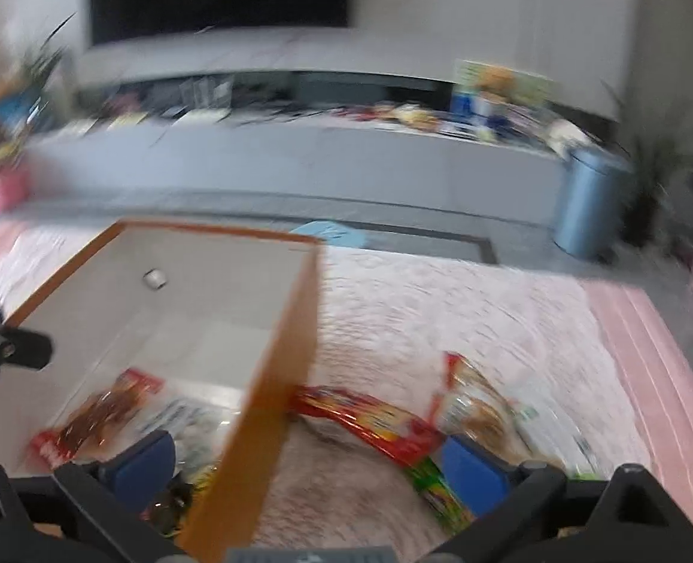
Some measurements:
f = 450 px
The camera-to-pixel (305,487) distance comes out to 310 millimetres.
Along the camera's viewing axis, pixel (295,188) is 1794 millimetres out.
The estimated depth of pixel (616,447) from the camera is 347 millimetres.
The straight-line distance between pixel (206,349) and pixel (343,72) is 1679 millimetres.
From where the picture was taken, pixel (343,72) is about 1787 millimetres away.
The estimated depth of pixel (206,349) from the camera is 425 millimetres.
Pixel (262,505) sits 290 millimetres from the camera.
